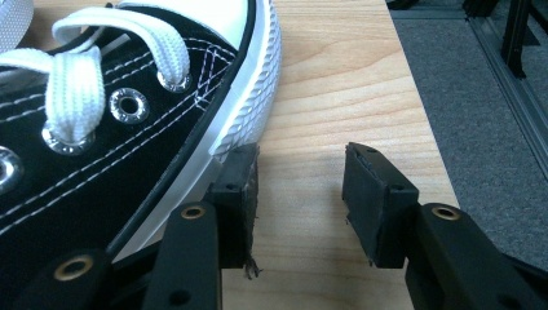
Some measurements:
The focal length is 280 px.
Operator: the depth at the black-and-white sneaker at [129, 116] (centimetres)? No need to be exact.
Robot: 8 centimetres
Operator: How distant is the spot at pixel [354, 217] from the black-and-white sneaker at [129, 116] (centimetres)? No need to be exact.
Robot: 8 centimetres
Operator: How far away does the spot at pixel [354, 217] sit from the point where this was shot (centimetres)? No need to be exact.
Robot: 9 centimetres
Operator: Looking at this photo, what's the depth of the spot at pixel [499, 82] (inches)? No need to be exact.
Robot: 37 inches
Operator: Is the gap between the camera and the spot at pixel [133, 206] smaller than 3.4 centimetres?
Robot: No
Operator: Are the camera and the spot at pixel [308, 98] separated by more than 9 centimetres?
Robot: Yes
